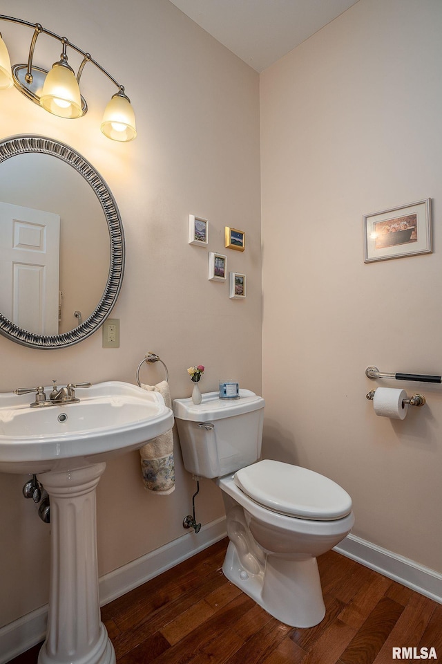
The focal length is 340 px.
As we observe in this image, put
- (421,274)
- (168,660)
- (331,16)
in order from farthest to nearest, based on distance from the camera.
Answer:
(331,16) → (421,274) → (168,660)

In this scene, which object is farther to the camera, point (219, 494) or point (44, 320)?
point (219, 494)

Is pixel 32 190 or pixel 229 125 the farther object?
pixel 229 125

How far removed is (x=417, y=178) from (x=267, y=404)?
4.63ft

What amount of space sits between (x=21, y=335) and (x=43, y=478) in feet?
1.62

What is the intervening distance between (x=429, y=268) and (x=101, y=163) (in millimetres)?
1466

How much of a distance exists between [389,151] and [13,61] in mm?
1573

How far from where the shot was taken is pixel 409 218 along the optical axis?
151 centimetres

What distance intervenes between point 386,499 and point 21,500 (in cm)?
154

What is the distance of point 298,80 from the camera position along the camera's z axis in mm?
1940

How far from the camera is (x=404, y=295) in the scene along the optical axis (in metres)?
1.53

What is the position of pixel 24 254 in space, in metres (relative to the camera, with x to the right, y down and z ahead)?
(-0.71, -0.28, 1.20)

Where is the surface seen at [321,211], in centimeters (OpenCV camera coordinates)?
(55, -65, 183)

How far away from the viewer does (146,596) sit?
1410mm

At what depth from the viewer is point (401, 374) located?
4.83 ft

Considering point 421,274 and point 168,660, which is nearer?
point 168,660

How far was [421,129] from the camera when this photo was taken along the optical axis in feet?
4.85

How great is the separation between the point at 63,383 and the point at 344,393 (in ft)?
4.32

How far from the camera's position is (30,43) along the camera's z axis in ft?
3.92

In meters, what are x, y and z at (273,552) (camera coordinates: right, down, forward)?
(0.20, 0.84, 1.28)

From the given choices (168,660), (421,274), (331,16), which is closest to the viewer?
(168,660)

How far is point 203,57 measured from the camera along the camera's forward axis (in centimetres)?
180

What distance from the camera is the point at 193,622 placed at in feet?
4.23
